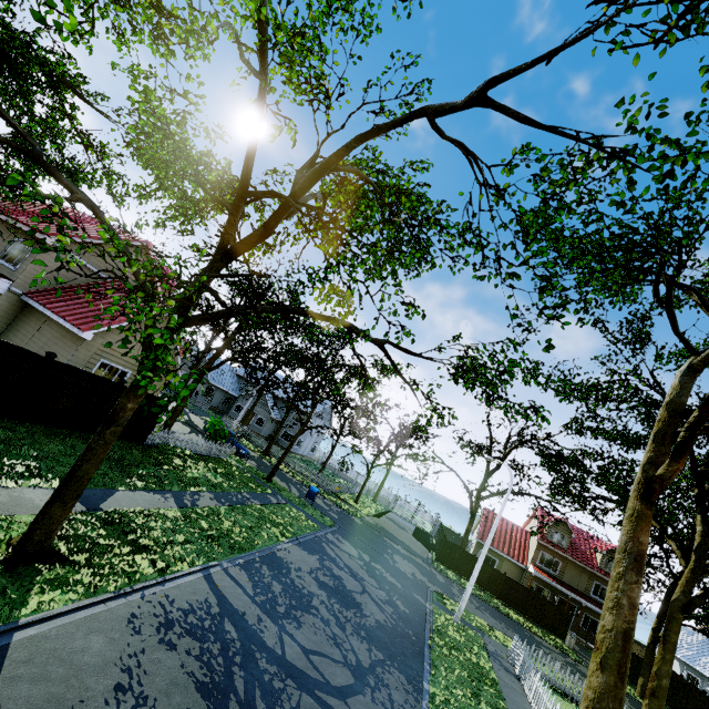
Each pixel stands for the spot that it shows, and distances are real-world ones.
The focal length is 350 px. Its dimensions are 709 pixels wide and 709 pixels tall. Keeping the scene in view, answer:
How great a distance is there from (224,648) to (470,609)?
2070 centimetres

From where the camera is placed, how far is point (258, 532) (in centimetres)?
1517

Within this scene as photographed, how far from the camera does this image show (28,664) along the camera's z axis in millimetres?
5180

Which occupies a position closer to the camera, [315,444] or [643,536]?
[643,536]

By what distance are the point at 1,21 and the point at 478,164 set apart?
60.4 ft

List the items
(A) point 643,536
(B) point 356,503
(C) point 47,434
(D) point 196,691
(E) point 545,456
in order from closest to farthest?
(D) point 196,691, (C) point 47,434, (A) point 643,536, (E) point 545,456, (B) point 356,503

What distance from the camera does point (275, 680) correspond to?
296 inches

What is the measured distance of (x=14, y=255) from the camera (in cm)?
2109

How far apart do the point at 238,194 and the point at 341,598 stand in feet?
46.2

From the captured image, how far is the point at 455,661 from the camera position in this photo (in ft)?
43.6

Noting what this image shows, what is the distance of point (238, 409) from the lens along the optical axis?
1977 inches

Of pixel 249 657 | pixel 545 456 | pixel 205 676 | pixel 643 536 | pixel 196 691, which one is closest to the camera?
pixel 196 691

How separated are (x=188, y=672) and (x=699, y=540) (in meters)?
26.0

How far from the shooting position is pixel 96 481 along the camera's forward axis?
11305 millimetres

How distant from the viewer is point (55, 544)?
765cm

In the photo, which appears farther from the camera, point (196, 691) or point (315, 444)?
point (315, 444)

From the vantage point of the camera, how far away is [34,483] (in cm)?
931

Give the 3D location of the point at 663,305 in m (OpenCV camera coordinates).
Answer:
(15.95, -2.55, 18.33)

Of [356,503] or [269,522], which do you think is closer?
[269,522]

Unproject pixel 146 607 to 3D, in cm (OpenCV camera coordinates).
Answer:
(-442, 538, 754)

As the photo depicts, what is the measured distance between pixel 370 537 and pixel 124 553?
2150 centimetres

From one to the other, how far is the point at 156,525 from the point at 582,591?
133ft

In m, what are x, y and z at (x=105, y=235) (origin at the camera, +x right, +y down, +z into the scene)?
(-3.32, -1.59, 4.73)
